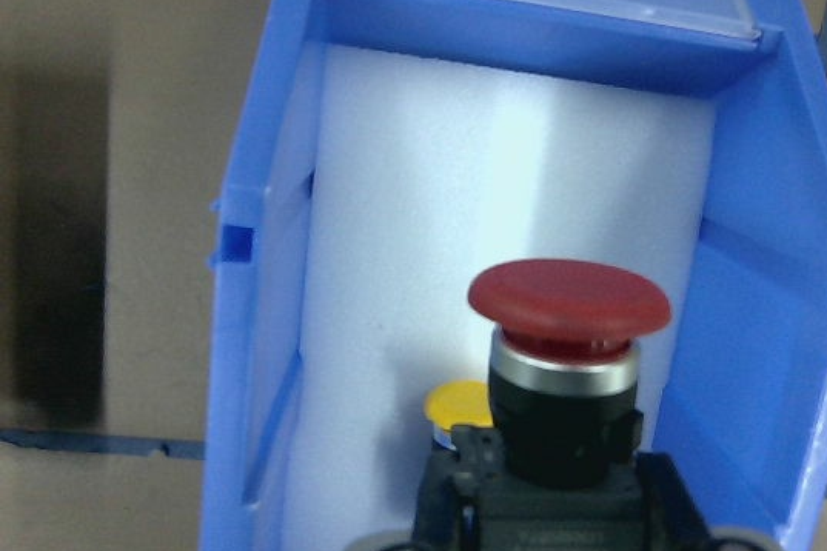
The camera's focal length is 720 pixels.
**How long is the red button in actual size? I need it in cm.**
4.1 centimetres

**How much distance separates the camera from the red button? I need it in cm.**
13.9 centimetres

